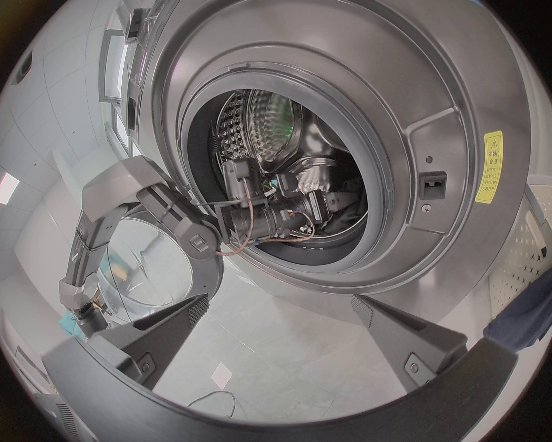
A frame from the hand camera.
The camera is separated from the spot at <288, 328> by 0.476 meters.
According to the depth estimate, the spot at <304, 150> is 0.407 meters from the camera.
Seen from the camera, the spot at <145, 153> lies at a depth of 0.285 meters.
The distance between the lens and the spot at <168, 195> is 0.184 meters.
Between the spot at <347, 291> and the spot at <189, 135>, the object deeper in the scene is the spot at <347, 291>.
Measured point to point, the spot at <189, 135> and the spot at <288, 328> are 0.622 meters apart.
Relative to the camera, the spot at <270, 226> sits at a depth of 0.225 meters.
